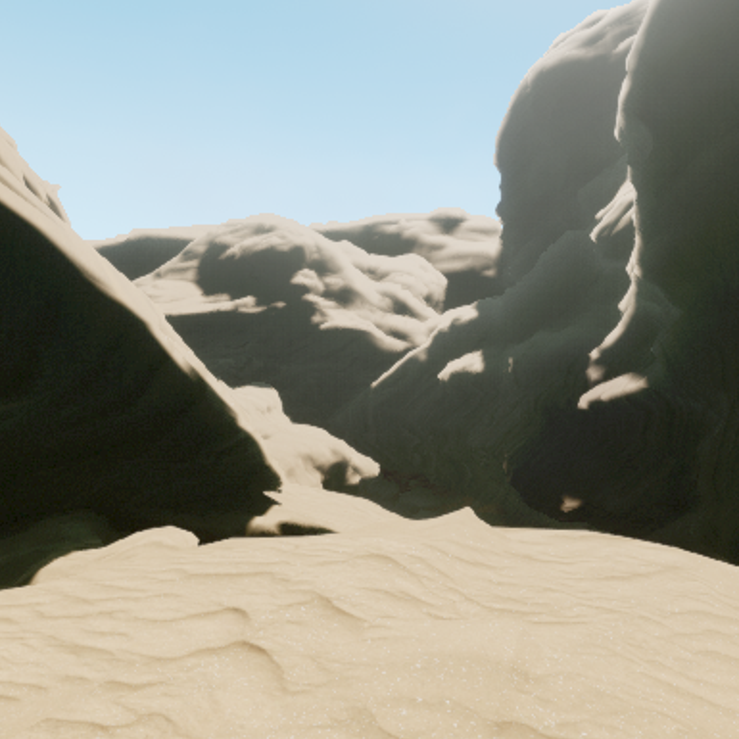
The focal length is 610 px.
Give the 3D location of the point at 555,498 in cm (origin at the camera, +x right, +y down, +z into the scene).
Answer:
(1078, 724, 3547)

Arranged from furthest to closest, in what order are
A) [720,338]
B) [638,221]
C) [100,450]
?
[638,221] → [720,338] → [100,450]

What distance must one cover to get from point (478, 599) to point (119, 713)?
7.37 feet

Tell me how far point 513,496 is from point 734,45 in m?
33.2

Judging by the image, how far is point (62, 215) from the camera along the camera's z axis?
49.8 feet

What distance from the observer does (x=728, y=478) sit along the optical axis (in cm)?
2315

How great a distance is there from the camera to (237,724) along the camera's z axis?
2.59 m

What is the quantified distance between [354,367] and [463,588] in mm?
65099

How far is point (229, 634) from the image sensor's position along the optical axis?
126 inches

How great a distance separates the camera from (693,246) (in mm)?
24173

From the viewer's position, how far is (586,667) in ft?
10.6

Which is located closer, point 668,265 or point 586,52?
point 668,265

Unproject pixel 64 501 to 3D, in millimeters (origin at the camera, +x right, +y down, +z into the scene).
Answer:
(-6505, 2771, 13780)

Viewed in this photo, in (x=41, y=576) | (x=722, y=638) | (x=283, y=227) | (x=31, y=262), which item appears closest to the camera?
(x=722, y=638)

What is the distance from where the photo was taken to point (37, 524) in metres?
12.4

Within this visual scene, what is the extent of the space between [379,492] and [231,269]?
26.3 metres

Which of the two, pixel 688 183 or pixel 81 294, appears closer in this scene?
pixel 81 294

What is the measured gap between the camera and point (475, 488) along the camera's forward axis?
172 ft

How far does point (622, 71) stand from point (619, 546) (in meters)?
72.8

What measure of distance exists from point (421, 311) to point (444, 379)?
25.1 m

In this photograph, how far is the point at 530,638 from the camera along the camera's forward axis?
338cm

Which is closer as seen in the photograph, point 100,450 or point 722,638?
point 722,638

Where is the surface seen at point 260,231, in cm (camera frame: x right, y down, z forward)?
(-1166, -1517, 6601)
